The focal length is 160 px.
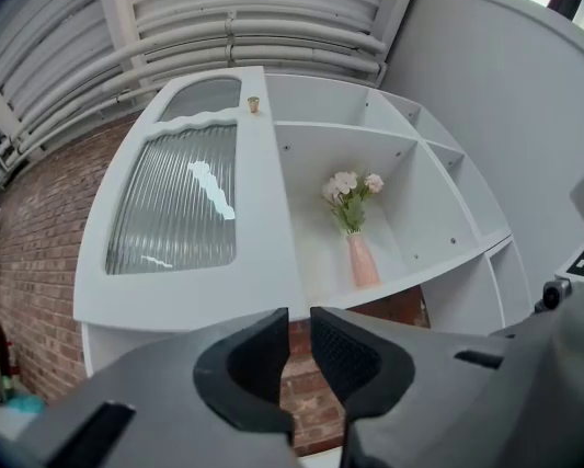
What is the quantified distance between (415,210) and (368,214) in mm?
153

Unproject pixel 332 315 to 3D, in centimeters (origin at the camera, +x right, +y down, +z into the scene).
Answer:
(2.4, 4.9, 9.3)

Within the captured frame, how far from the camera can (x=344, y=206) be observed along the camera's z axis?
0.38 m

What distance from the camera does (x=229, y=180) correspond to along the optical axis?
201mm

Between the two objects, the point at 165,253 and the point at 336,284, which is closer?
the point at 165,253

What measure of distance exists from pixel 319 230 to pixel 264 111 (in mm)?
329

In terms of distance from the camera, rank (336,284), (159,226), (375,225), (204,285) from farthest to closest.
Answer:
(375,225) → (336,284) → (159,226) → (204,285)

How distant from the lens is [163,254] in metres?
0.16

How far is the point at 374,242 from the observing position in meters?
0.48

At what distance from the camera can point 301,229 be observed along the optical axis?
0.47 metres

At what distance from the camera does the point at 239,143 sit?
0.716 ft

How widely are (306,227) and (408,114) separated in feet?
2.29

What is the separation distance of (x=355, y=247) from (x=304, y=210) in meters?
0.18

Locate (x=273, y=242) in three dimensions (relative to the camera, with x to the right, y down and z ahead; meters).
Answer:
(-0.019, 0.009, 0.166)

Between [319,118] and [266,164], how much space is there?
526mm

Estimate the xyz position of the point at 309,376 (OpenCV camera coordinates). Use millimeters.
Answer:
(45, 390, 374)

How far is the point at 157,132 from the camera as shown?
0.22 metres

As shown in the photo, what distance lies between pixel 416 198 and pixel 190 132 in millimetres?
554

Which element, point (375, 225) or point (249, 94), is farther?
point (375, 225)

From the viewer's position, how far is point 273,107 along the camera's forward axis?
0.50 metres

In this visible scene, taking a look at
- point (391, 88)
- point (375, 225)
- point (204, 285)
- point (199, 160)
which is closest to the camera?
point (204, 285)

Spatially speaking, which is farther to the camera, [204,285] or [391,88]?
[391,88]

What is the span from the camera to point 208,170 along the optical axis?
20.8 centimetres
